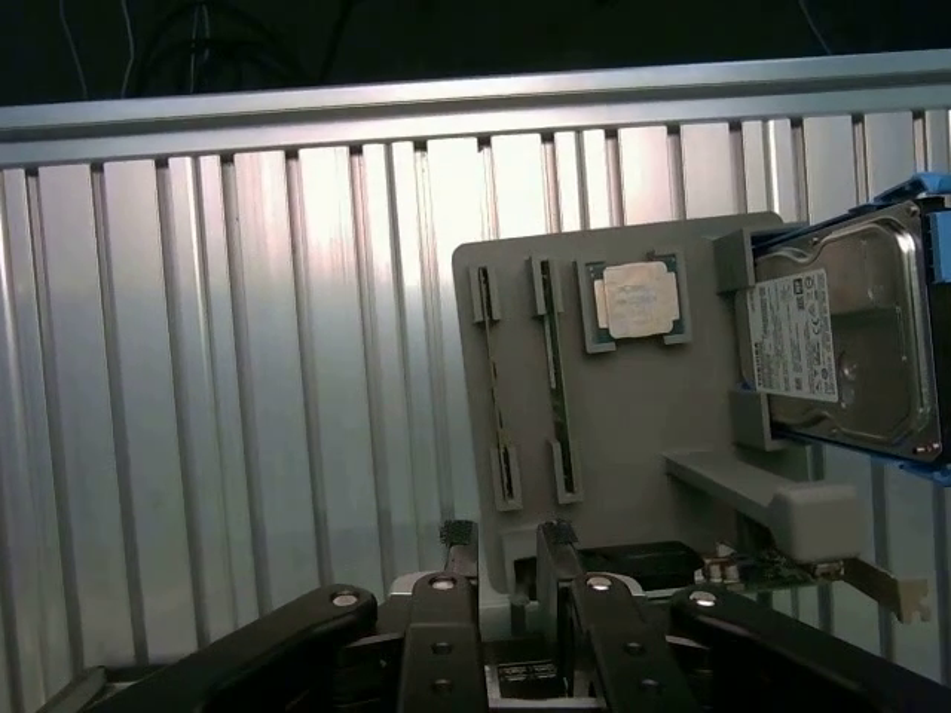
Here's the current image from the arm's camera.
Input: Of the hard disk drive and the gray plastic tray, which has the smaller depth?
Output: hard disk drive
